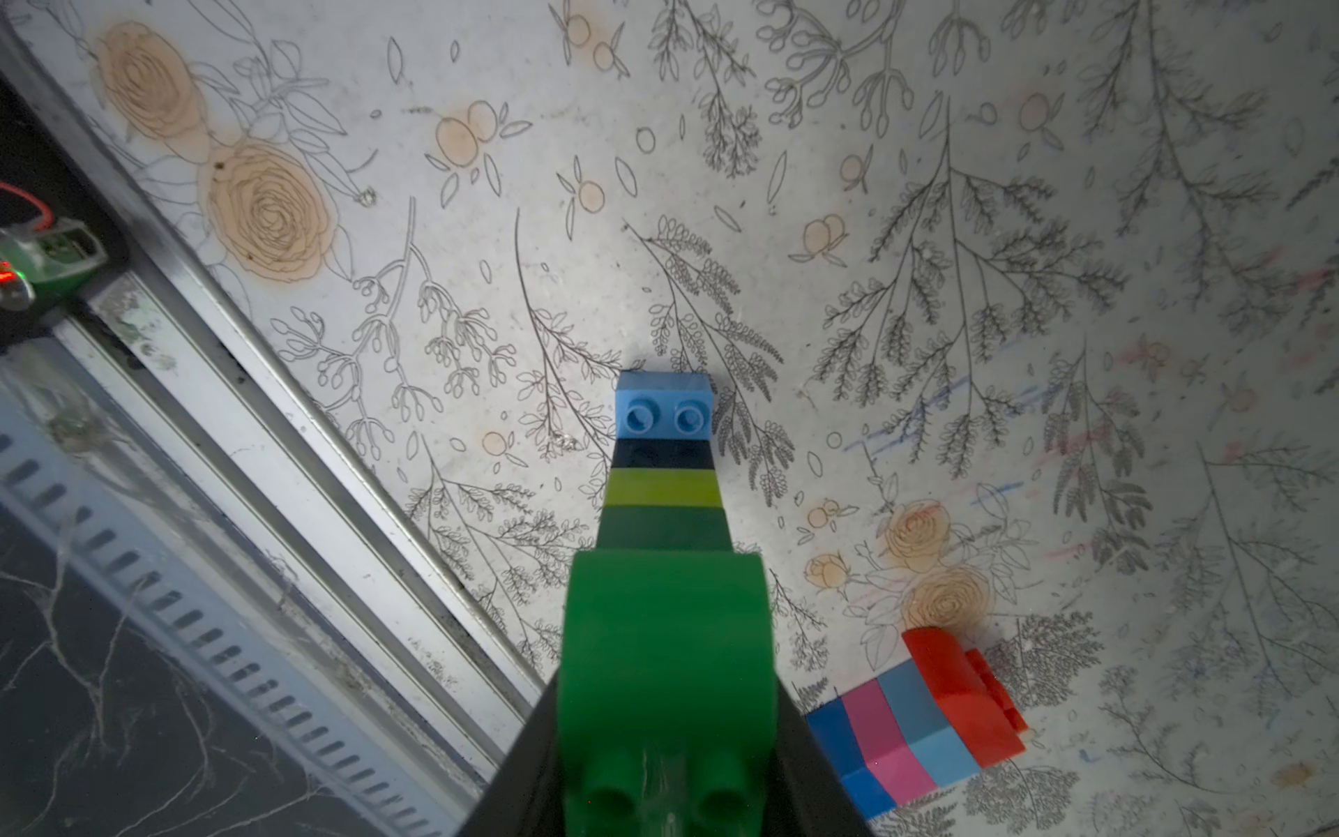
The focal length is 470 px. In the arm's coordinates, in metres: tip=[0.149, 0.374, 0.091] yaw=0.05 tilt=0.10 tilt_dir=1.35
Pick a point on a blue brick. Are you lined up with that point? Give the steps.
Blue brick: pixel (662, 402)
Where the gripper would land: (659, 466)
Gap right in the picture ≈ 0.001 m
Gap up in the picture ≈ 0.032 m
Picture right, in the arm's axes = (cos(yaw), sin(yaw)) = (cos(0.05), sin(0.05)) = (0.999, 0.050)
Picture up, in the arm's axes = (-sin(yaw), cos(yaw)) = (-0.050, 0.999)
Move = gap right · picture right + gap up · picture up = 0.001 · (0.999, 0.050) + 0.032 · (-0.050, 0.999) = (-0.001, 0.032) m
Goal = tip + move = (0.149, 0.374) + (-0.001, 0.032) = (0.148, 0.406) m
Distance to move = √((-0.001)² + 0.032²) = 0.032 m
Lined up (within 0.02 m)? 0.032 ≥ 0.02, so no
